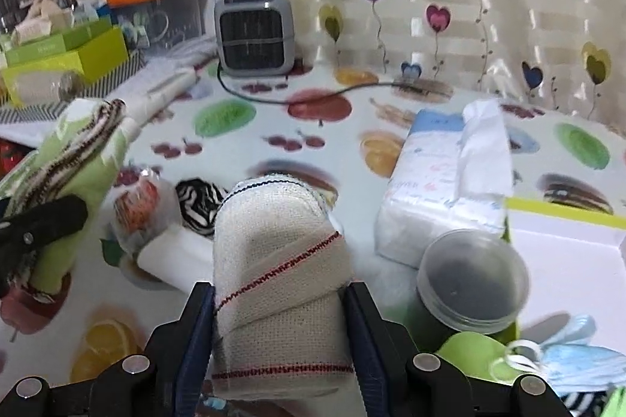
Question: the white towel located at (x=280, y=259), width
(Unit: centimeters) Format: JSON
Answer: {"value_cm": 3.9}

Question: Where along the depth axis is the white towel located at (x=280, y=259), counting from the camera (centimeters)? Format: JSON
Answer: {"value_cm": 11.0}

